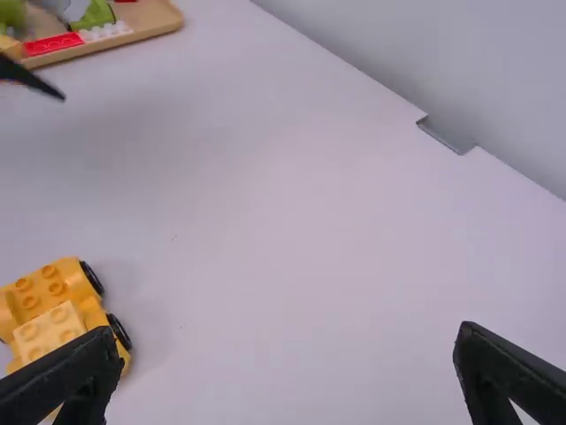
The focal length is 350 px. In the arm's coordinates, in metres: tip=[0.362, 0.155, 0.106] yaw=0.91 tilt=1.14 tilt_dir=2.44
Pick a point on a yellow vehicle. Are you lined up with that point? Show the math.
Yellow vehicle: at (55, 286)
Going straight down, the gripper lands: below the image
Gap right in the image ≈ -0.145 m
Gap up in the image ≈ 0.076 m
Image right, in the arm's axes = (cos(yaw), sin(yaw)) = (cos(0.91), sin(0.91)) = (0.614, 0.790)
Image up, in the arm's axes = (-sin(yaw), cos(yaw)) = (-0.790, 0.614)
Move = gap right * image right + gap up * image up = -0.145 * (0.614, 0.790) + 0.076 * (-0.790, 0.614) = (-0.149, -0.068) m
Goal = tip + move = (0.362, 0.155) + (-0.149, -0.068) = (0.213, 0.087) m
Length of the move = sqrt((-0.149)^2 + (-0.068)^2) = 0.164 m
Lined up (within 0.02 m)? 0.164 >= 0.02, so no
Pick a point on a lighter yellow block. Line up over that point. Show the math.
Lighter yellow block: at (50, 332)
Going straight down, the gripper lands: below the image
Gap right in the image ≈ -0.126 m
Gap up in the image ≈ 0.039 m
Image right, in the arm's axes = (cos(yaw), sin(yaw)) = (cos(0.91), sin(0.91)) = (0.614, 0.790)
Image up, in the arm's axes = (-sin(yaw), cos(yaw)) = (-0.790, 0.614)
Move = gap right * image right + gap up * image up = -0.126 * (0.614, 0.790) + 0.039 * (-0.790, 0.614) = (-0.108, -0.076) m
Goal = tip + move = (0.362, 0.155) + (-0.108, -0.076) = (0.254, 0.079) m
Length of the move = sqrt((-0.108)^2 + (-0.076)^2) = 0.132 m
Lined up before moving (within 0.02 m)? 0.132 >= 0.02, so no
